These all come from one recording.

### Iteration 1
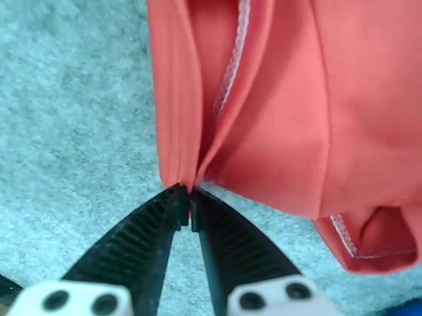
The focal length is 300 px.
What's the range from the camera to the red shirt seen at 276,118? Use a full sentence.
The distance between the lens and the red shirt seen at 276,118 is 4.7 inches.

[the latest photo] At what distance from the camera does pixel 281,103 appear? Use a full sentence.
The image puts pixel 281,103 at a depth of 4.6 inches.

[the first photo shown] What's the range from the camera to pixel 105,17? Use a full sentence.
As far as I can tell, pixel 105,17 is 4.1 inches from the camera.


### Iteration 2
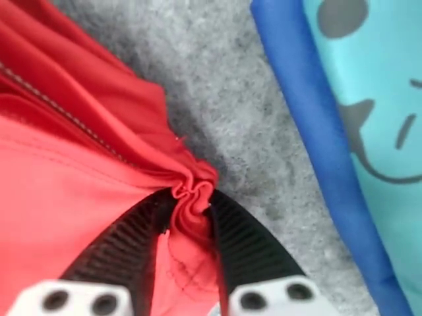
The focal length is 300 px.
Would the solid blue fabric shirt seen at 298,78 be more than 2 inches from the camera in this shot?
yes

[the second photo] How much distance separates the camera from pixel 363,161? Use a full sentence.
The range from the camera to pixel 363,161 is 3.1 inches.


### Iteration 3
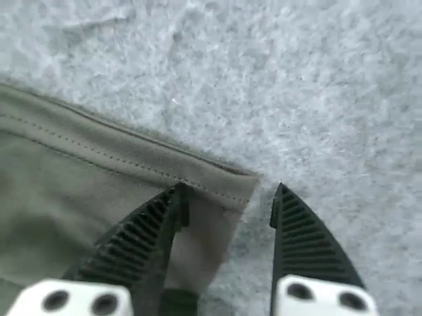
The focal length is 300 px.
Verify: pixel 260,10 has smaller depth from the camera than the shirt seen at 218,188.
yes

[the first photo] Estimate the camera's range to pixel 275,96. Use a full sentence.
The z-distance from the camera to pixel 275,96 is 4.6 inches.

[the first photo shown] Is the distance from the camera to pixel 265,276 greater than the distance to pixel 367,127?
no

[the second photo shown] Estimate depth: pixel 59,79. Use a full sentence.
The range from the camera to pixel 59,79 is 3.6 inches.

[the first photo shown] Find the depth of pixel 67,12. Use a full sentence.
Pixel 67,12 is at a depth of 4.1 inches.

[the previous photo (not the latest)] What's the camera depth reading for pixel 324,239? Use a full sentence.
In camera coordinates, pixel 324,239 has a depth of 5.1 inches.

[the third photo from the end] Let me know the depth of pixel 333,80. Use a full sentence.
Along the camera's viewing axis, pixel 333,80 is 4.4 inches out.

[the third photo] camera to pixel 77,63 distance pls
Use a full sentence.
From the lens, pixel 77,63 is about 4.3 inches away.

